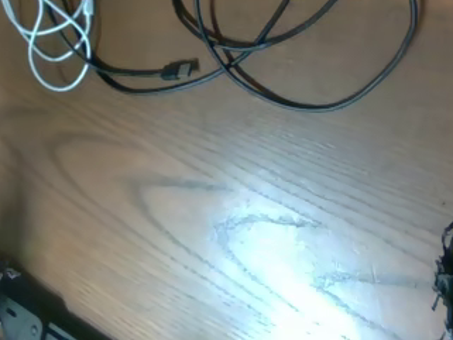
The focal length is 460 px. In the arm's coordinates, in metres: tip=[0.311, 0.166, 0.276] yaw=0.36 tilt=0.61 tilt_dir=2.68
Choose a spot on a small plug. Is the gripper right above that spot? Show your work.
Small plug: pixel (179, 69)
Going straight down, the gripper lands at: (359, 164)
Offset right in the picture ~ -0.153 m
Offset up in the picture ~ 0.078 m
Picture right, in the arm's axes = (cos(yaw), sin(yaw)) = (cos(0.36), sin(0.36)) = (0.936, 0.352)
Picture up, in the arm's axes = (-sin(yaw), cos(yaw)) = (-0.352, 0.936)
Move = offset right * picture right + offset up * picture up = -0.153 * (0.936, 0.352) + 0.078 * (-0.352, 0.936) = (-0.171, 0.019) m
Target = tip + move = (0.311, 0.166) + (-0.171, 0.019) = (0.140, 0.185) m
Length of the move = sqrt((-0.171)**2 + 0.019**2) = 0.172 m
Lined up (within 0.02 m)? 0.172 >= 0.02, so no
